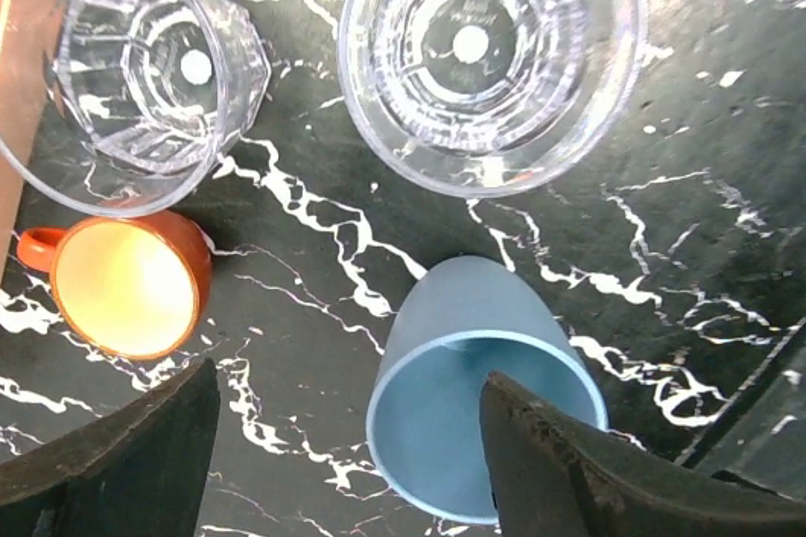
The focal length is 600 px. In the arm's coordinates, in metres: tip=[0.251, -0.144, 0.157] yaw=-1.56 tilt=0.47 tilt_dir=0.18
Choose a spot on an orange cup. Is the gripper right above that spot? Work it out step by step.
Orange cup: at (128, 277)
Where the gripper would land: (377, 223)
Gap right in the picture ≈ -0.101 m
Gap up in the picture ≈ -0.012 m
Picture right, in the arm's axes = (cos(yaw), sin(yaw)) = (cos(-1.56), sin(-1.56)) = (0.011, -1.000)
Picture up, in the arm's axes = (-sin(yaw), cos(yaw)) = (1.000, 0.011)
Move = gap right × picture right + gap up × picture up = -0.101 × (0.011, -1.000) + (-0.012) × (1.000, 0.011) = (-0.013, 0.101) m
Target = tip + move = (0.251, -0.144) + (-0.013, 0.101) = (0.238, -0.043) m
Length of the move = √((-0.013)² + 0.101²) = 0.102 m
Lined up (within 0.02 m)? 0.102 ≥ 0.02, so no
